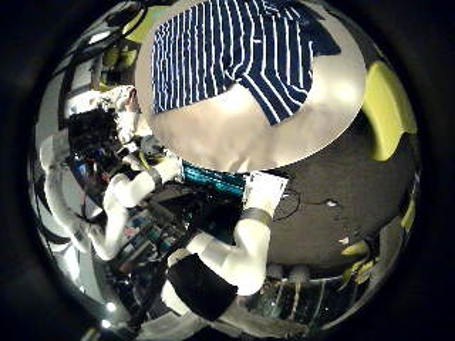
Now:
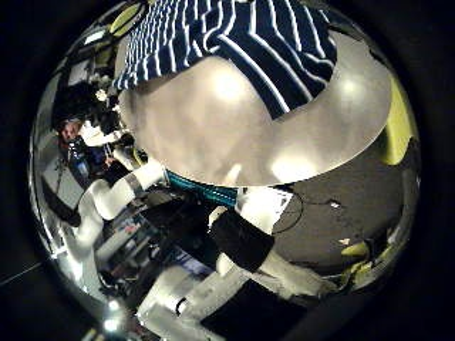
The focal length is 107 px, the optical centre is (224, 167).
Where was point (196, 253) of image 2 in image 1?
[212, 232]
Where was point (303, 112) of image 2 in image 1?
[290, 121]
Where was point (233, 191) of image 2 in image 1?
[242, 180]
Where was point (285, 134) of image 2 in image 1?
[278, 134]
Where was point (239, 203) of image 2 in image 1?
[247, 191]
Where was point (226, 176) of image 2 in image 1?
[240, 164]
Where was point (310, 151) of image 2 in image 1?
[295, 144]
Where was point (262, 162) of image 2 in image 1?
[265, 152]
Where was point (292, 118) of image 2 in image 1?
[282, 125]
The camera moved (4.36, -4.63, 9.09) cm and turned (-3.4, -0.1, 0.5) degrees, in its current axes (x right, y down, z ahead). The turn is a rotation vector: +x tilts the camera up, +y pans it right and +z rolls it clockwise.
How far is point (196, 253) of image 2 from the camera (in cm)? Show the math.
In image 1: (212, 232)
Lens distortion: too large to triangulate
Depth ≈ 25.4 cm
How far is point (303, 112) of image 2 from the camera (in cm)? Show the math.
In image 1: (290, 121)
Lens distortion: too large to triangulate
Depth ≈ 10.7 cm
